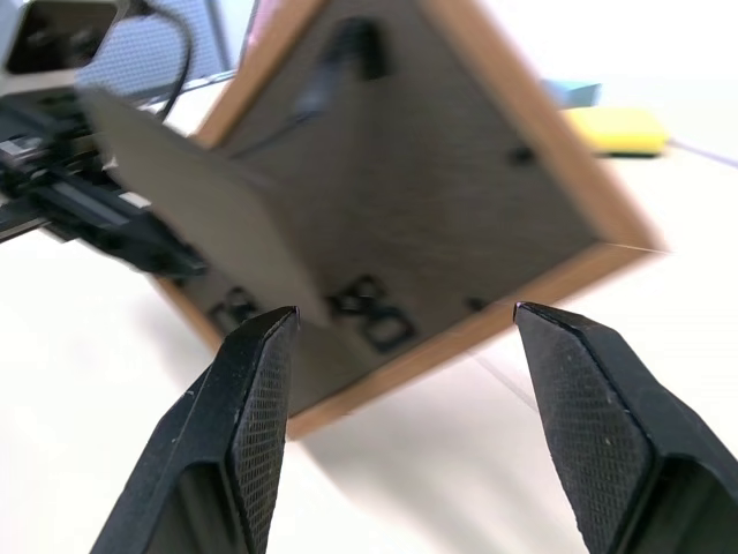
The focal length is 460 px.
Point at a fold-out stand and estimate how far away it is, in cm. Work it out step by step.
Pixel: (427, 195)
Opposite edges: (254, 46), (468, 348)
Apparent size = √((468 - 254)² + (348 - 46)²) = 370 px
Actual size ≈ 11.8 cm
Depth = focal length × actual size / apparent size = 460 × 11.8 / 370 = 14.7 cm
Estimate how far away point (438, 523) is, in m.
0.214
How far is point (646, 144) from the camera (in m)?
0.437
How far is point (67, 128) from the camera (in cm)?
17.3
